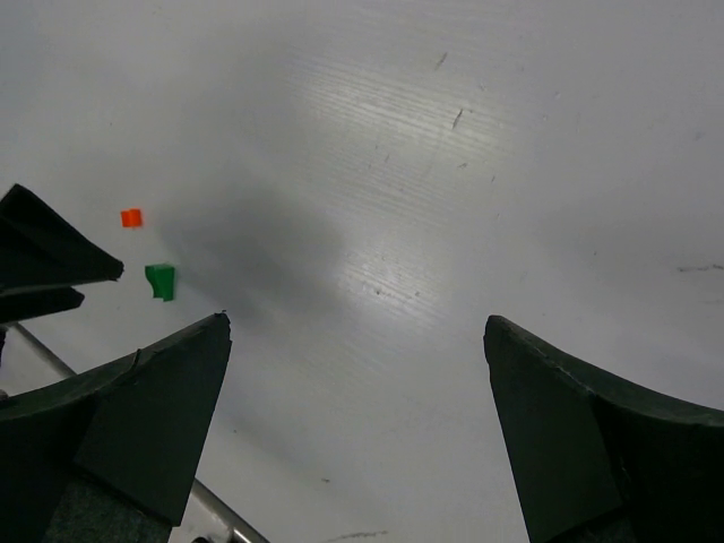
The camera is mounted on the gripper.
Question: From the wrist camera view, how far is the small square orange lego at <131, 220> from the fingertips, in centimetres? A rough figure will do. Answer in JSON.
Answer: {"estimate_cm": 35}

